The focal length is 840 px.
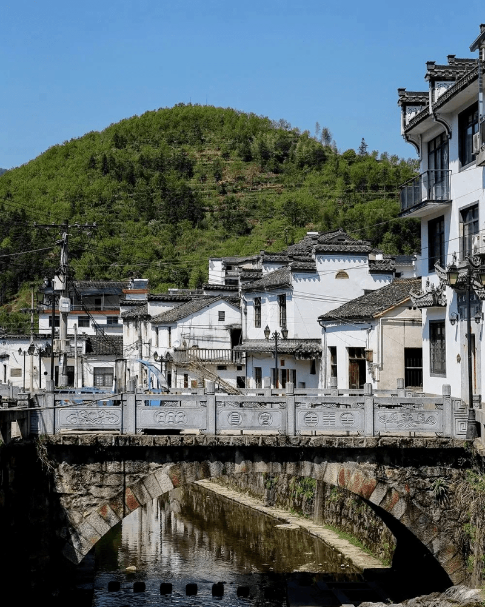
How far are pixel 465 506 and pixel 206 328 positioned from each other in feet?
120

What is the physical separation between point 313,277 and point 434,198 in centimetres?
1769

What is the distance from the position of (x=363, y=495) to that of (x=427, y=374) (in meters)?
9.19

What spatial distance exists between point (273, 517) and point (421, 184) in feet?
53.1

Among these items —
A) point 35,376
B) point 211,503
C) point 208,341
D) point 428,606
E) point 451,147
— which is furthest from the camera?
point 35,376

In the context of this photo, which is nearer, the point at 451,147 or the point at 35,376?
the point at 451,147

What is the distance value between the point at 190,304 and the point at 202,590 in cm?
3593

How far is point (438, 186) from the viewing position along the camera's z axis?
27.4 metres

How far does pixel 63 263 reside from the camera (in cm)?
3869

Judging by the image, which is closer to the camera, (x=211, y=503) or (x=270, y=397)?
(x=270, y=397)

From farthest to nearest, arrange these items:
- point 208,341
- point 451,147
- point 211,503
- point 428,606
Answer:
point 208,341 → point 211,503 → point 451,147 → point 428,606

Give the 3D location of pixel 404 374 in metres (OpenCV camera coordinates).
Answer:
(6.73, 2.94, 34.88)

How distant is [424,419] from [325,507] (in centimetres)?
1446

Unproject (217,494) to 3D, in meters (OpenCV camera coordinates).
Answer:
(-1.25, 9.75, 42.94)

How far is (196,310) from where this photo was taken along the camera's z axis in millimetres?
55656

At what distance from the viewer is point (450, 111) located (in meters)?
26.5

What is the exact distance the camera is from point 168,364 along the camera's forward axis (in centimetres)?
5697

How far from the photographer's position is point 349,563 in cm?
2884

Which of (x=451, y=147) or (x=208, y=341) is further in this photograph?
(x=208, y=341)

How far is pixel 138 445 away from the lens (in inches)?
818

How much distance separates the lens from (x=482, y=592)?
61.6 feet

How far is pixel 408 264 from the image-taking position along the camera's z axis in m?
59.5

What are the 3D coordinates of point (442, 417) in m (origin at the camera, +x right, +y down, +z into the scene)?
(5.09, 2.90, 21.38)
